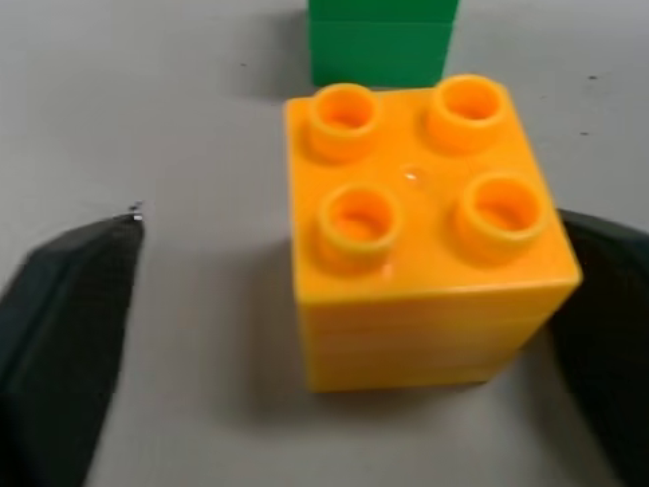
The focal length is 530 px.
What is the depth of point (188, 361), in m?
0.08
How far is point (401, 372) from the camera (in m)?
0.08
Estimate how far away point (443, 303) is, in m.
0.06
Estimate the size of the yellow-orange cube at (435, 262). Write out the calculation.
Actual size ≈ 4.4 cm
Opposite edges: (424, 88), (444, 383)
Size in the image = √((444 − 424)² + (383 − 88)²) = 296 px
